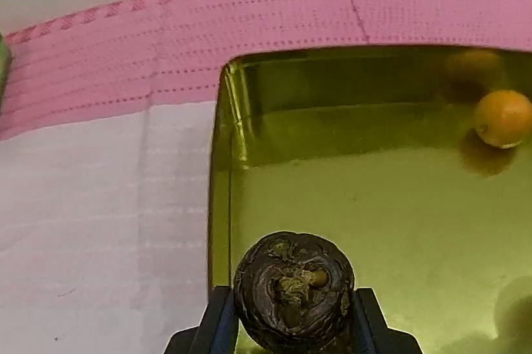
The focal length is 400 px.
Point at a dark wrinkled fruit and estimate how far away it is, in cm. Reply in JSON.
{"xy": [295, 280], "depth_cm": 11.1}
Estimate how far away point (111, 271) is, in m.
0.188
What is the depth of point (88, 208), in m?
0.208
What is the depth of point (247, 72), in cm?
20.1
